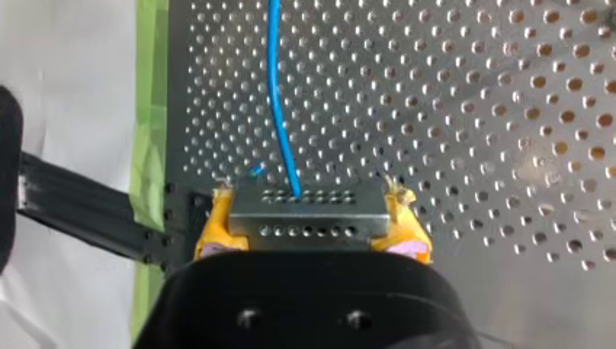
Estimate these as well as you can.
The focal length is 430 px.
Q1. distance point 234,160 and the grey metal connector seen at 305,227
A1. around 31.1 cm

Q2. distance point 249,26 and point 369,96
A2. around 13.5 cm

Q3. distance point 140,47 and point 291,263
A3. around 45.3 cm

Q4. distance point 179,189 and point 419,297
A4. around 41.5 cm

